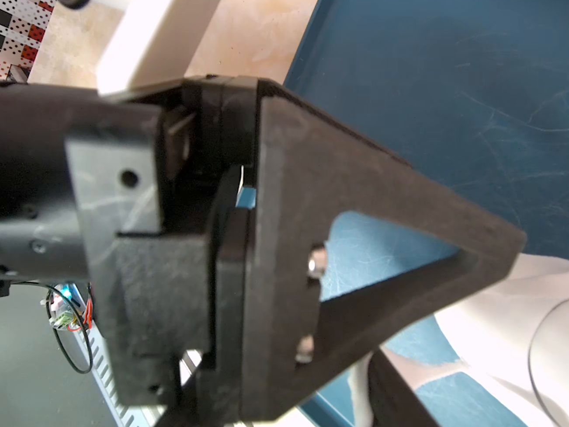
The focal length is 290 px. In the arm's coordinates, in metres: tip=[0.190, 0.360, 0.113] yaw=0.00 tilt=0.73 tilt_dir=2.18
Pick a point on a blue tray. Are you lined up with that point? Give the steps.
Blue tray: pixel (518, 64)
Spot straight below the gripper: (291, 370)
Offset right in the image ≈ 0.084 m
Offset up in the image ≈ 0.124 m
Image right, in the arm's axes = (cos(yaw), sin(yaw)) = (cos(0.00), sin(0.00)) = (1.000, 0.000)
Image up, in the arm's axes = (-sin(yaw), cos(yaw)) = (0.000, 1.000)
Move = offset right · image right + offset up · image up = 0.084 · (1.000, 0.000) + 0.124 · (0.000, 1.000) = (0.084, 0.124) m
New position = tip + move = (0.190, 0.360) + (0.084, 0.124) = (0.274, 0.484) m
Distance to move = √(0.084² + 0.124²) = 0.150 m
Lined up (within 0.02 m)? 0.150 ≥ 0.02, so no
